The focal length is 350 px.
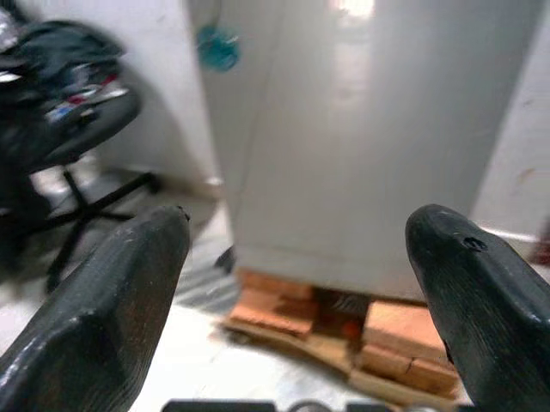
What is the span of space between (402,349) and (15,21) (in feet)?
4.890

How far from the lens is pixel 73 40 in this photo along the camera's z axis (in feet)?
3.429

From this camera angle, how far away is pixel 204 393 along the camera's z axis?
2.738 ft

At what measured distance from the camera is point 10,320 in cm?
103.4

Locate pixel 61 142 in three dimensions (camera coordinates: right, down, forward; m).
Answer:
(-0.568, -0.170, 0.911)

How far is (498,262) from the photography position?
6.7 centimetres

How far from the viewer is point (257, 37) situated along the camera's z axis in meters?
0.491

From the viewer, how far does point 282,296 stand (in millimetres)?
948

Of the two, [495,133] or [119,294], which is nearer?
[119,294]

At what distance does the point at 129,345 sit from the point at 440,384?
85.2 cm

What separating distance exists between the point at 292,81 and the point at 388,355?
60.7cm

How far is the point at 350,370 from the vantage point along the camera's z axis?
0.801 meters

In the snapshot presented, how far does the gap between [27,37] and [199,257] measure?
0.852 metres

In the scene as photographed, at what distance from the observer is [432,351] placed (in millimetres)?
701

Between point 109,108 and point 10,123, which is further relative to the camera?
point 109,108

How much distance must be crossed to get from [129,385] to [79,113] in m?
1.069

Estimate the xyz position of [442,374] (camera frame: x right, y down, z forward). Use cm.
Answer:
(34.8, 35.5, 72.4)

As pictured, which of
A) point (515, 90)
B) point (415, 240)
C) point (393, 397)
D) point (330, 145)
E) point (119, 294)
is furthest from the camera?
point (393, 397)

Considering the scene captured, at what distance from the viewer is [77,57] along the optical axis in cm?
102.1

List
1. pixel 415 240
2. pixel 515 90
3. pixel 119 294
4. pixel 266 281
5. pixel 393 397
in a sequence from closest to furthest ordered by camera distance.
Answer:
pixel 119 294 < pixel 415 240 < pixel 515 90 < pixel 393 397 < pixel 266 281

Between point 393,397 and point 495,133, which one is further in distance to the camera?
point 393,397

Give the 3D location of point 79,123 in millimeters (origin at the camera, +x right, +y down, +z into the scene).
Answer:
(-544, -230, 953)

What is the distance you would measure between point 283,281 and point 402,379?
0.356 metres
